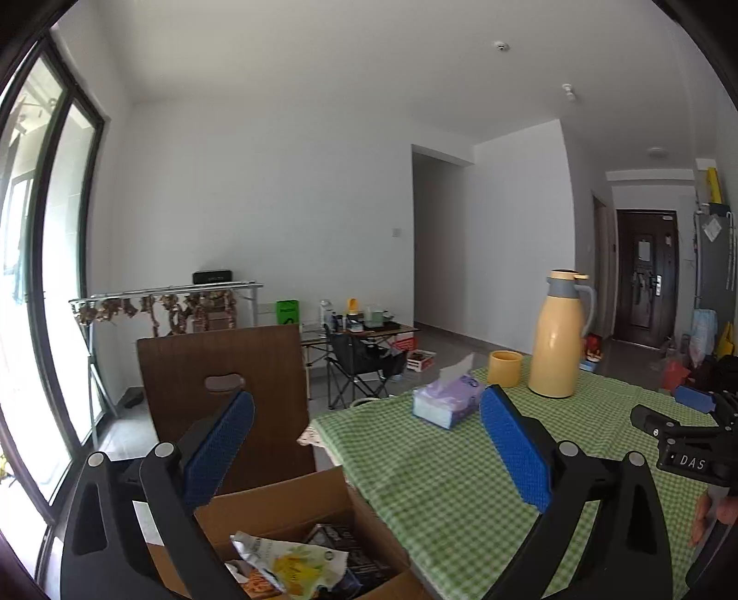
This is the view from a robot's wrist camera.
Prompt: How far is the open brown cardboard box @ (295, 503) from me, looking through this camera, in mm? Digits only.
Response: 343

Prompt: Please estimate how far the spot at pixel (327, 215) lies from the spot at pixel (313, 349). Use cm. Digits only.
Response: 118.9

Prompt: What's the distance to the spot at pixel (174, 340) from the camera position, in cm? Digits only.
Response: 50.8

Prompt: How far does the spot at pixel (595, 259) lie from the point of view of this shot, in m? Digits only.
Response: 2.680

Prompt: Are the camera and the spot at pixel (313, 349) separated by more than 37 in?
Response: yes

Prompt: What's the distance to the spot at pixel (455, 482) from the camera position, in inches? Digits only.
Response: 13.6

